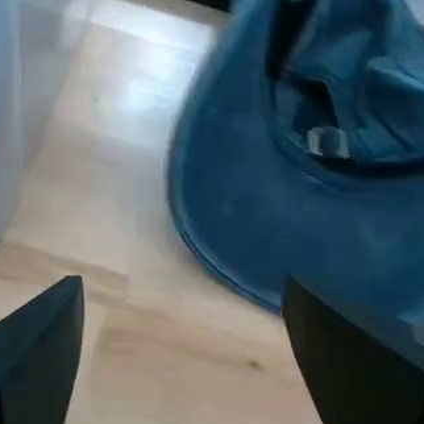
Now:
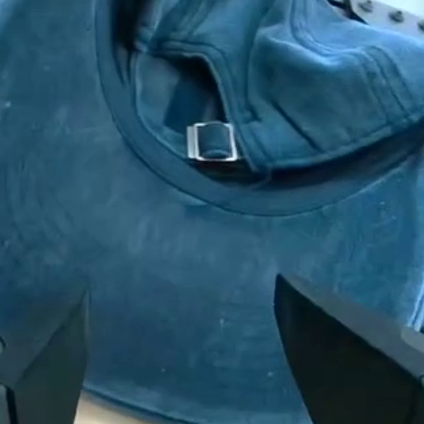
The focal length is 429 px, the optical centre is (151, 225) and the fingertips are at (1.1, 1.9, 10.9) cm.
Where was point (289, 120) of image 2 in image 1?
[388, 128]
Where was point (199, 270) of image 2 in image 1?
[317, 226]
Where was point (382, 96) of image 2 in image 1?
out of view
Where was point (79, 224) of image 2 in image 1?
[241, 188]
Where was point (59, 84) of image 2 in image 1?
[238, 100]
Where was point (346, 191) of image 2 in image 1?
out of view
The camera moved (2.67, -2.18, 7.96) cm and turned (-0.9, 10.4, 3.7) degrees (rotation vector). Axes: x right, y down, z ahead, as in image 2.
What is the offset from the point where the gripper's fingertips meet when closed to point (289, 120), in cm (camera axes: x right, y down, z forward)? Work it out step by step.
Same point in image 1: (388, 128)
Lens distortion: small
Corrected for the turn = (388, 128) rotated by (0.9, -10.4, -3.7) degrees = (289, 117)
Disparity in y = 117 - 120 = -3 px, too small to triangulate
Depth: about 17.0 cm
Right of the camera = (x - centre x) * depth / focal length = (289 - 151) * 17.0 / 429 = 5.5 cm
Down from the camera = (y - centre y) * depth / focal length = (120 - 225) * 17.0 / 429 = -4.2 cm
From the fingertips = (right, down, depth) - fingertips = (5.5, -4.2, 17.0) - (1.1, 1.9, 10.9) = (4.4, -6.1, 6.1) cm
Between the fingers? no
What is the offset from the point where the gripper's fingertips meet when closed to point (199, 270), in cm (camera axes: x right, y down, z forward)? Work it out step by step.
Same point in image 1: (317, 226)
Lens distortion: small
Corrected for the turn = (317, 226) rotated by (0.9, -10.4, -3.7) degrees = (232, 212)
Disparity in y = 212 - 270 = -58 px
Pixels from centre = 212 - 225 = -13 px
Depth = (focal length * move down - pixels from centre * move ahead) / disparity = (429 * (-2.18) - (-13) * 7.96) / (-58) = (-935.22 - (-103.48)) / (-58) = -831.74 / (-58) = 14.3 cm
Right of the camera = (x - centre x) * depth / focal length = (199 - 151) * 14.3 / 429 = 1.6 cm
Down from the camera = (y - centre y) * depth / focal length = (270 - 225) * 14.3 / 429 = 1.5 cm
From the fingertips = (right, down, depth) - fingertips = (1.6, 1.5, 14.3) - (1.1, 1.9, 10.9) = (0.5, -0.4, 3.4) cm
Between the fingers? no
